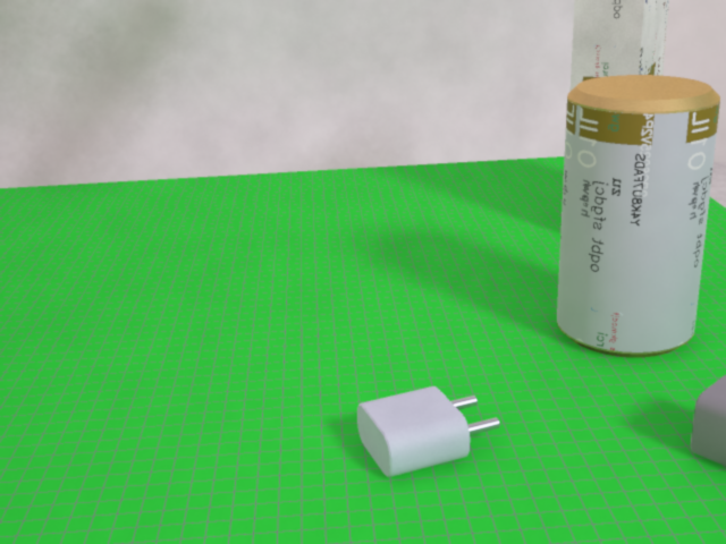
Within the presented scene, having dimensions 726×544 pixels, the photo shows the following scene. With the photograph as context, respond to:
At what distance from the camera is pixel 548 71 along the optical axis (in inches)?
35.07

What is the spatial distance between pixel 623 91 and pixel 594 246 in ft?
0.229

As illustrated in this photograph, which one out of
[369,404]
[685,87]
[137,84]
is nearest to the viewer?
[369,404]

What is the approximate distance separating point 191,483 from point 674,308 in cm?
22.9

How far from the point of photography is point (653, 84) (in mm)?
405

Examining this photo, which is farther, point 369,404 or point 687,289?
point 687,289

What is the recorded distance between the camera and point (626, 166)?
15.15 inches

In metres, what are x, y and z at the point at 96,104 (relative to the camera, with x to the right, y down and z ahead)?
(-0.260, -0.164, 0.875)

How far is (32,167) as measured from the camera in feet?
2.935

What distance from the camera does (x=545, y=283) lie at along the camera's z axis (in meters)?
0.506

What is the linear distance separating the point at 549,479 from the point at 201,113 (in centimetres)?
63.9

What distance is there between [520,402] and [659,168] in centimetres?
11.7

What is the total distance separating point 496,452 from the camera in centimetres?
35.4

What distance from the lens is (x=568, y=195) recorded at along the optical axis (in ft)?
1.359

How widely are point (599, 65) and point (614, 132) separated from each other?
16.3 cm

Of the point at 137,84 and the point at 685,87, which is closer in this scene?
the point at 685,87

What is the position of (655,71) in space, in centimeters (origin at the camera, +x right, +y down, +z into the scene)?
(18.8, -12.9, 57.4)

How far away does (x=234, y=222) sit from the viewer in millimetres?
626

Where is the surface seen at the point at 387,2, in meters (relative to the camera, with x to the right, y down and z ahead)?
(0.023, -0.258, 0.856)

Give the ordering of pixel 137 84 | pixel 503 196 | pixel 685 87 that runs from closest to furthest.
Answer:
pixel 685 87
pixel 503 196
pixel 137 84

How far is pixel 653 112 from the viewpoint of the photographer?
0.373 m

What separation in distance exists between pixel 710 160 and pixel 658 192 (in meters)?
0.031

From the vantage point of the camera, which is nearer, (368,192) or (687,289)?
(687,289)
